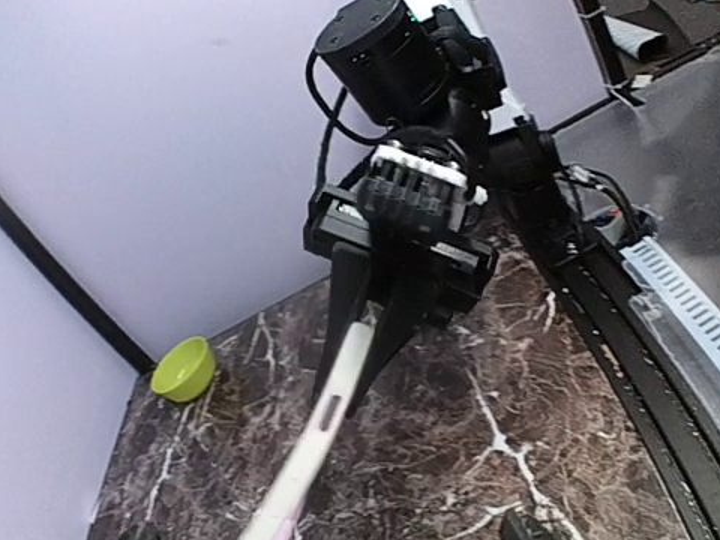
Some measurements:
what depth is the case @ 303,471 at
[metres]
0.194 metres

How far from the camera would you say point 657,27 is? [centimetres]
255.8 centimetres

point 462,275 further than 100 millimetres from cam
yes

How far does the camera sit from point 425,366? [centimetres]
55.8 centimetres

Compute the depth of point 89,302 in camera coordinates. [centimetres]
88.3 centimetres

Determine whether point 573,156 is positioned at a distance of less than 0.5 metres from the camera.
no

